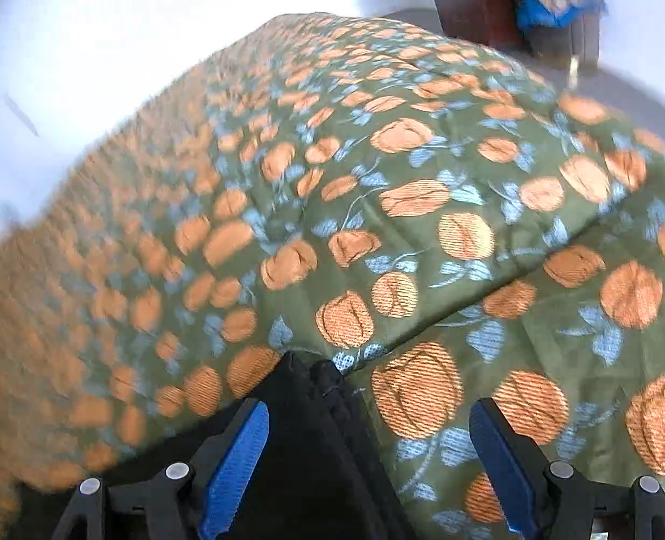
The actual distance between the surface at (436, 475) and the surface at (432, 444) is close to 0.015 m.
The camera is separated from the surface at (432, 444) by 0.132 m.
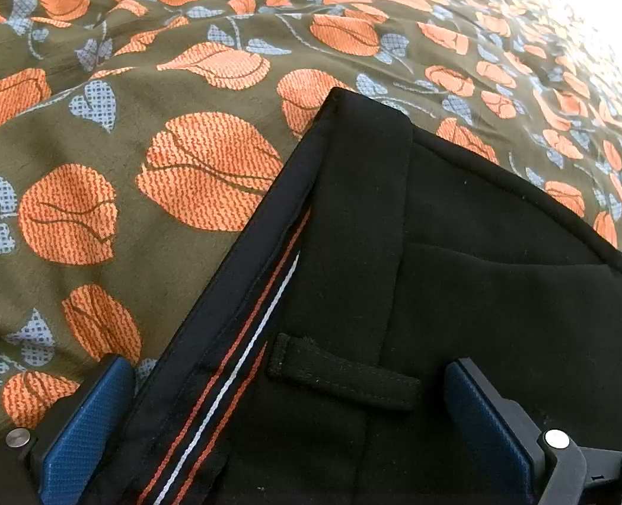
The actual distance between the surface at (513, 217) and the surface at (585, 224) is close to 0.063 m.
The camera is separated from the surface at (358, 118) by 0.130 m.
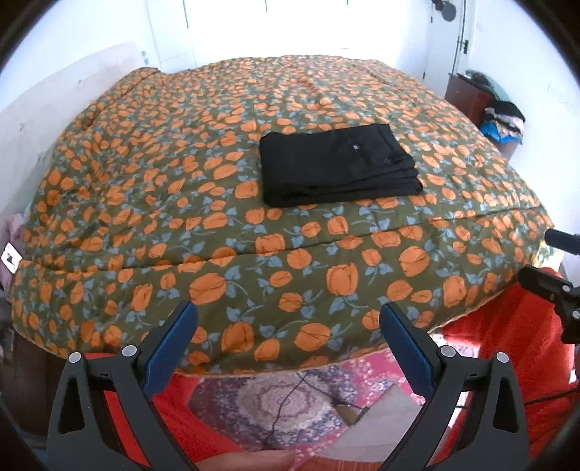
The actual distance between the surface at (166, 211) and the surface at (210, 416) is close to 0.636 m.
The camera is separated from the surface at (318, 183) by 0.381 m.
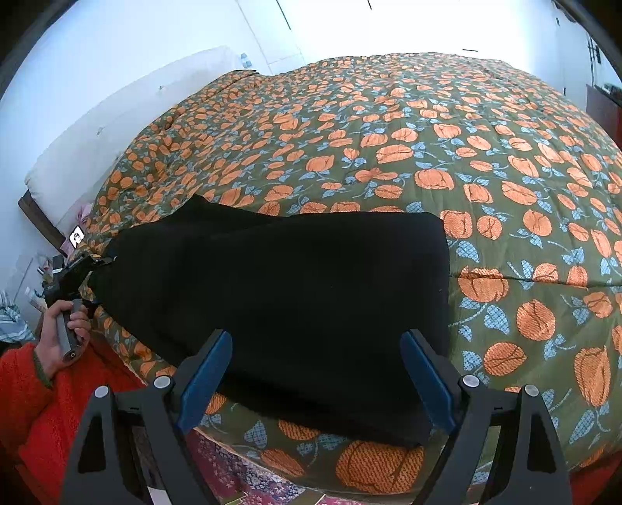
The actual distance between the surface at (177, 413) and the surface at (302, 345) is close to 0.105 m.
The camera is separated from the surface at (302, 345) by 0.154 m.
